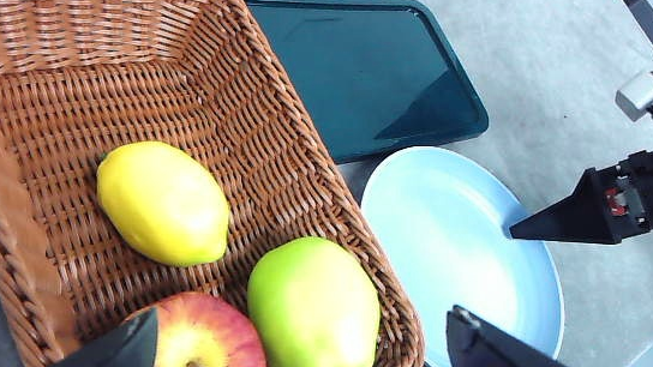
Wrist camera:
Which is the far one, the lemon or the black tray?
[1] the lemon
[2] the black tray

2

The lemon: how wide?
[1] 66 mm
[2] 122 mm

1

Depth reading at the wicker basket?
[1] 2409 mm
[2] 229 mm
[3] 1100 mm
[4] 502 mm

2

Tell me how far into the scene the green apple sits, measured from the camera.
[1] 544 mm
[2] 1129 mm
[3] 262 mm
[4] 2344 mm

3

